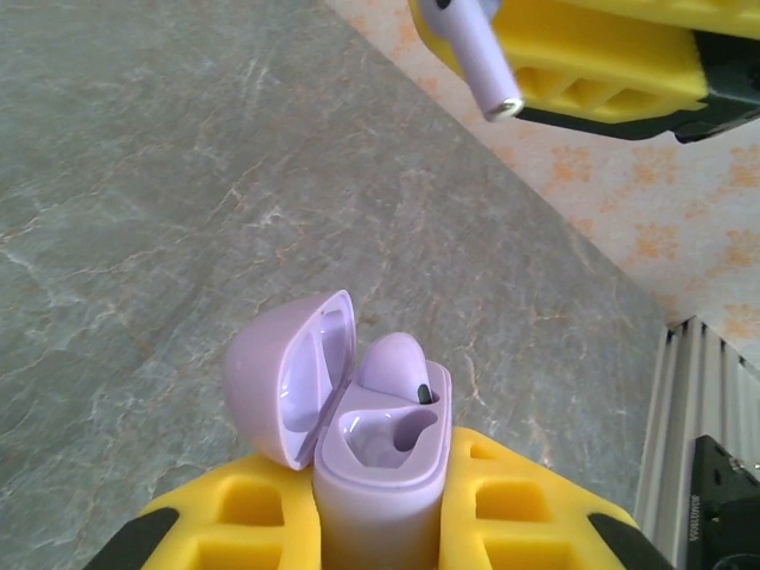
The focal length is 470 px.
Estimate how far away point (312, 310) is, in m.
0.08
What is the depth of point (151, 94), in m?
0.35
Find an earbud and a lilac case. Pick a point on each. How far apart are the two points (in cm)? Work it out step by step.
Earbud: at (394, 367), depth ~ 8.7 cm
Lilac case: at (299, 398), depth ~ 7.6 cm
Difference across the image ~ 1.6 cm
Depth difference = 8.7 - 7.6 = 1.1 cm
Total distance = sqrt(difference across the image**2 + depth difference**2) = sqrt(1.6**2 + 1.1**2) = 1.9 cm
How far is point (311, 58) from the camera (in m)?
0.50
